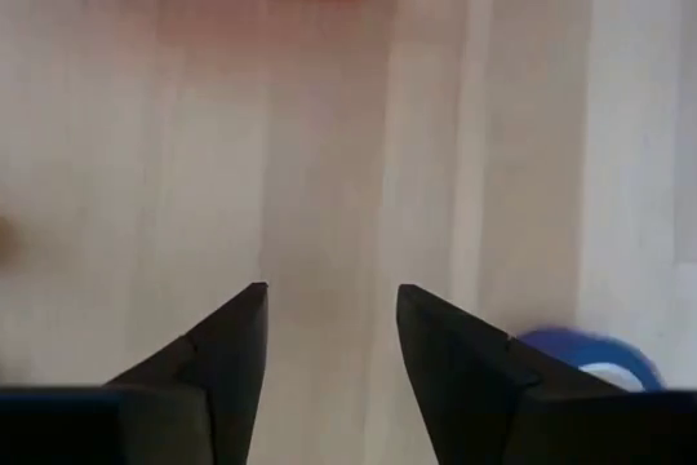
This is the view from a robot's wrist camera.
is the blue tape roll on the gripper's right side Yes
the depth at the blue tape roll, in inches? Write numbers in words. Seven inches
